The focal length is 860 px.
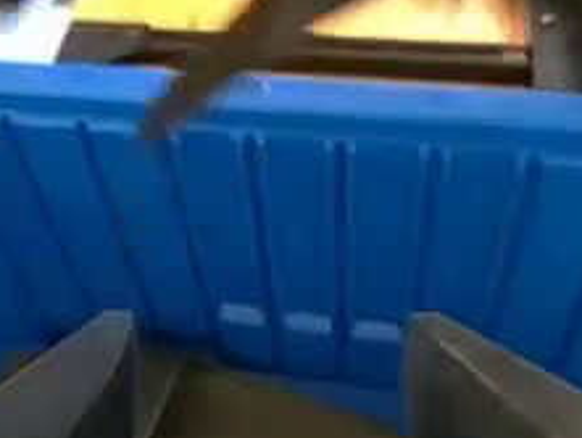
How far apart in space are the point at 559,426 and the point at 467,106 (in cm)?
21.5

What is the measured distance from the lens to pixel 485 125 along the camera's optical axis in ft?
0.919

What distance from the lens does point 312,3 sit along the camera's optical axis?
7.03 inches

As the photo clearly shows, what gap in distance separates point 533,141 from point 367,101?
54 mm

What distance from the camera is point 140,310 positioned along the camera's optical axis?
39.2 cm

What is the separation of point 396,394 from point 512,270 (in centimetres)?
10.7

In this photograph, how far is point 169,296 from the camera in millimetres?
382

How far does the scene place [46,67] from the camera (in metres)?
0.301

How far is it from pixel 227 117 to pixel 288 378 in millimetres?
174

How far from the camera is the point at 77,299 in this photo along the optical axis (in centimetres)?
39.1

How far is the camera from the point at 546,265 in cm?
32.9

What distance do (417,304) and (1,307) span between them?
0.187 meters

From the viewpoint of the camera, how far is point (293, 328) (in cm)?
38.8

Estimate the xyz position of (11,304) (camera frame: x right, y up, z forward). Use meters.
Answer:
(-0.131, -0.040, 0.386)

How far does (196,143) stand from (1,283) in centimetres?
13.3

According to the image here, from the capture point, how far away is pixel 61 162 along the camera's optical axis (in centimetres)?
31.7

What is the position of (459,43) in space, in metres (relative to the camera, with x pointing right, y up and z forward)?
(0.089, 0.095, 0.469)

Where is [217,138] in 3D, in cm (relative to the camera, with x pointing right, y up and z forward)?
(-2.7, 2.8, 29.7)
